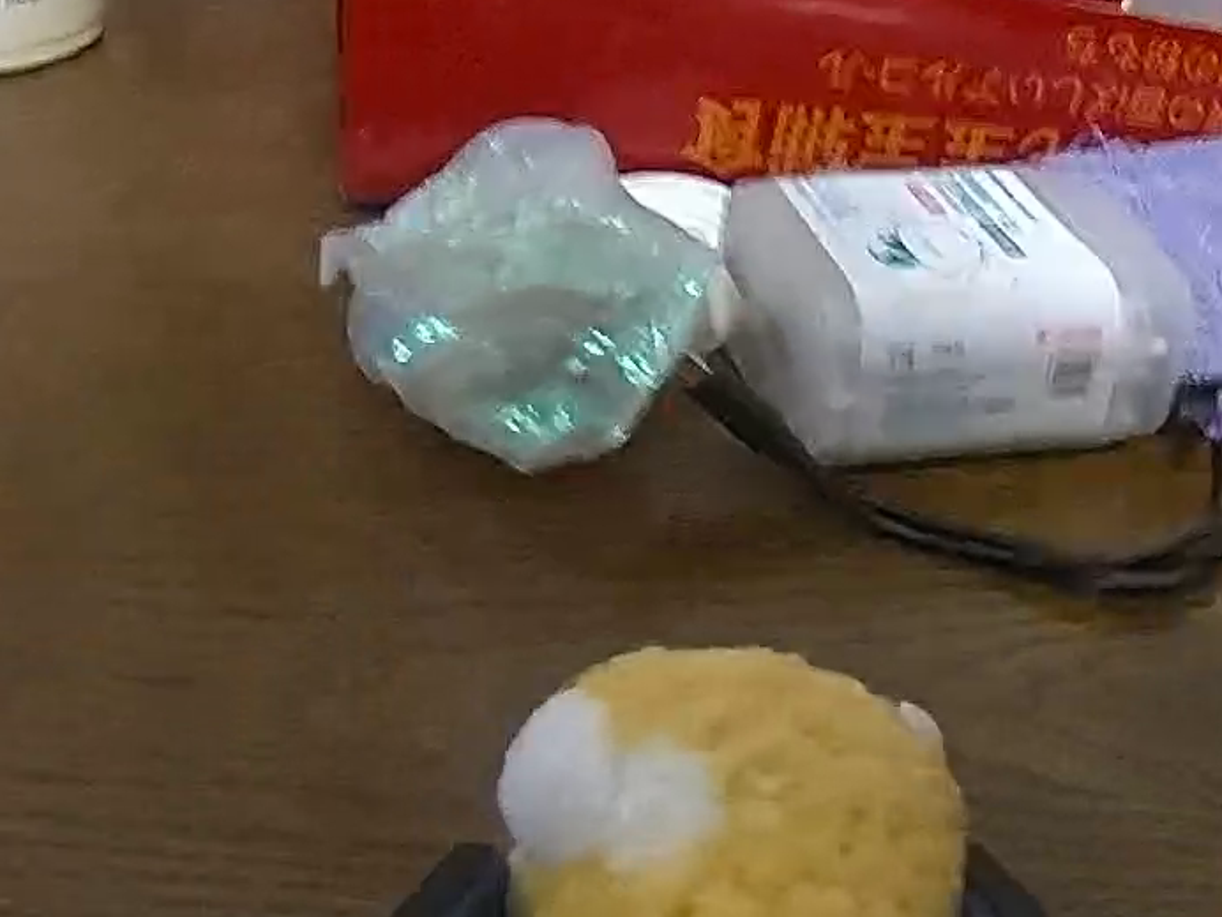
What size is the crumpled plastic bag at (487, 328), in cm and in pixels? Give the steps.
Actual span ≈ 5.6 cm
Edges: (408, 411), (625, 186)
Span in pixels = √((625 - 408)² + (411 - 186)²) = 313 px
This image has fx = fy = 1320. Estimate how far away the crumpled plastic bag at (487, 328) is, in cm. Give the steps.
Depth = focal length × actual span / span in pixels = 1320 × 5.6 / 313 = 23.6 cm
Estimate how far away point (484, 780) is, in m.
0.196
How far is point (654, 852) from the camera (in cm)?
12.3
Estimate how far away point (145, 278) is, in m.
0.289
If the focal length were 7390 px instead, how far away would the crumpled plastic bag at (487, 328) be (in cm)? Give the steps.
Depth = focal length × actual span / span in pixels = 7390 × 5.6 / 313 = 132.2 cm
